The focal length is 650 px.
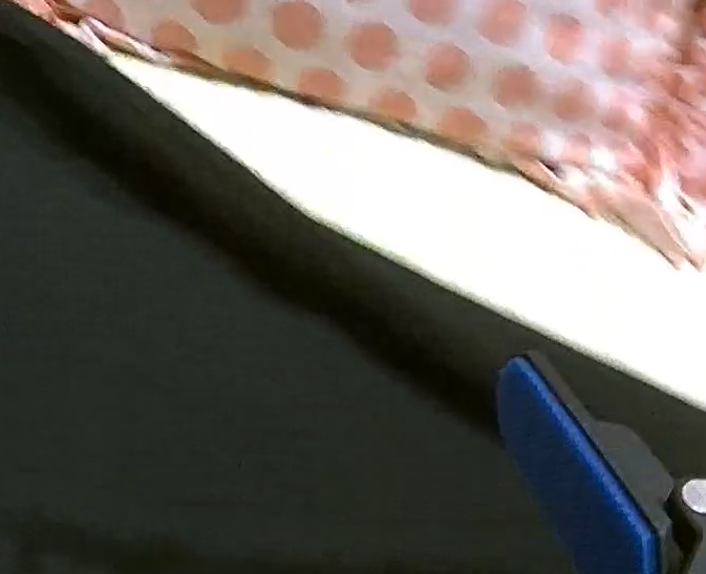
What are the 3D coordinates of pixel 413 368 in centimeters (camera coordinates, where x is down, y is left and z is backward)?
(3.1, -2.4, -24.5)

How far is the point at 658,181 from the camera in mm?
413

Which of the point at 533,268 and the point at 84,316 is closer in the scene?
the point at 84,316

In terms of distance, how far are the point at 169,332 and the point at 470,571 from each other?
13.1 cm

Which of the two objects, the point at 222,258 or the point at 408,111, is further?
the point at 408,111

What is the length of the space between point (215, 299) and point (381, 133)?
0.177 m

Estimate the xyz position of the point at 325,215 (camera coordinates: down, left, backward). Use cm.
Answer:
(-3.4, 1.3, -30.5)

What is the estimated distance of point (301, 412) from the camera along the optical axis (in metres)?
0.209

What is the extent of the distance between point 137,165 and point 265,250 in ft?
0.209

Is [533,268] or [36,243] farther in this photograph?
[533,268]

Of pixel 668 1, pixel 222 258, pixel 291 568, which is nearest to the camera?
pixel 291 568

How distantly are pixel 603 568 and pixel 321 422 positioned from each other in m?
0.138

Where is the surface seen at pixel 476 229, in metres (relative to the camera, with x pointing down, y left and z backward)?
(-0.030, -0.068, -0.345)

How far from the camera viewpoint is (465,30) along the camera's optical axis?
331mm

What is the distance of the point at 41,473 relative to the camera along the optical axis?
0.164 m

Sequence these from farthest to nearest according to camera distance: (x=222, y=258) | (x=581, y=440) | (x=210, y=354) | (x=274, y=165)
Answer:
(x=274, y=165), (x=222, y=258), (x=210, y=354), (x=581, y=440)

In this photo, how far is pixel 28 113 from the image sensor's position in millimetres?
245

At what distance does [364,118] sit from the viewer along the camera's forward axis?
364 millimetres

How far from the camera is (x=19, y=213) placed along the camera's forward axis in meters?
0.215

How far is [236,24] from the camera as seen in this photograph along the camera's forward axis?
0.316 metres

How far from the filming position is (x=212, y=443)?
0.616 feet

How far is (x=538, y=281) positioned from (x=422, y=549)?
18.1 cm

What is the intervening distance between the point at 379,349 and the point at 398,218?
99 millimetres
